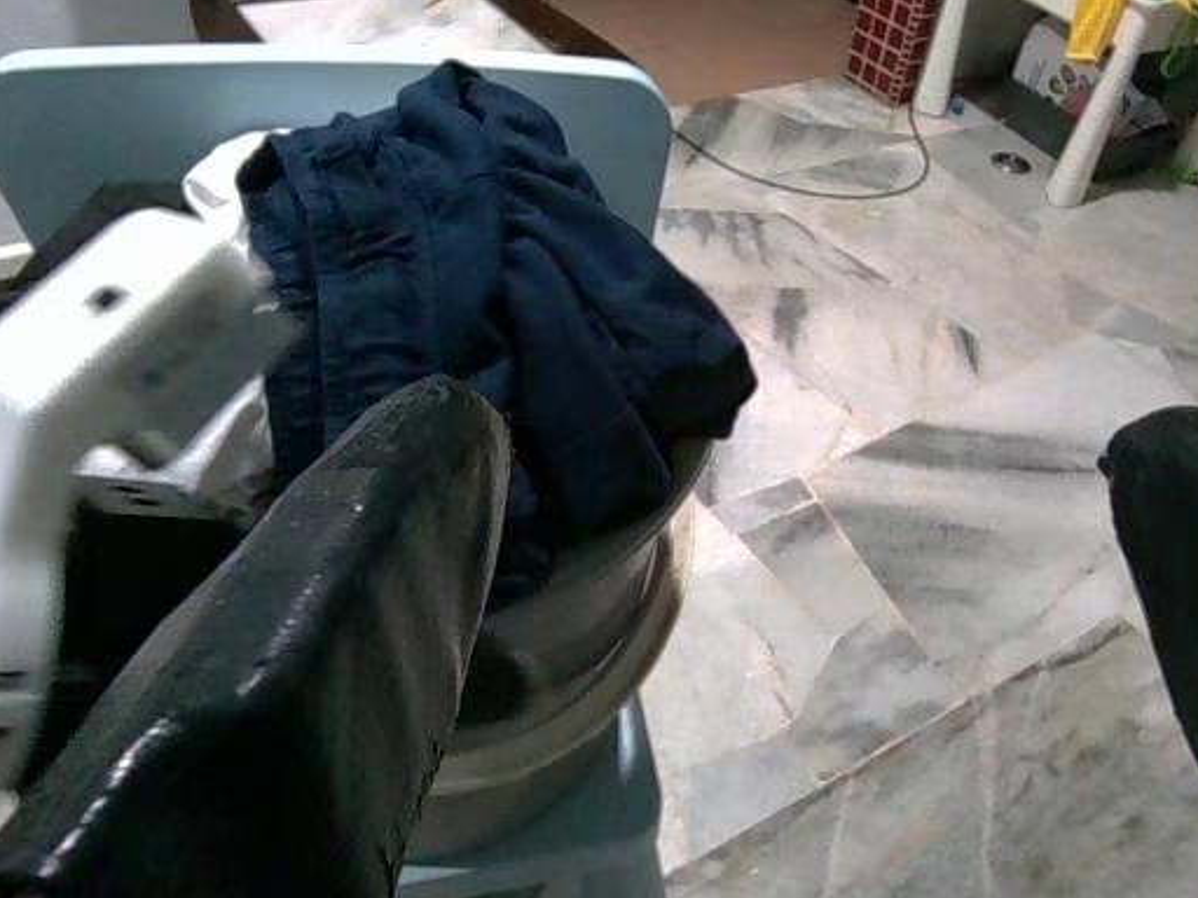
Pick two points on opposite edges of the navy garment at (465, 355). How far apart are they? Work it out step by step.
True size ≈ 20.6 cm
Opposite edges: (276, 136), (613, 525)
Size in pixels = √((613 − 276)² + (525 − 136)²) = 515 px
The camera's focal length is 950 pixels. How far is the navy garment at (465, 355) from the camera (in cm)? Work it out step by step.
Distance = focal length × true size / size in pixels = 950 × 20.6 / 515 = 38.0 cm
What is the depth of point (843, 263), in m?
1.65
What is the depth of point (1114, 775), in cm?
101.7
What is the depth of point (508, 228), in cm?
37.7
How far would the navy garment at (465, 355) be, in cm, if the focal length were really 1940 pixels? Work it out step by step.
Distance = focal length × true size / size in pixels = 1940 × 20.6 / 515 = 77.6 cm
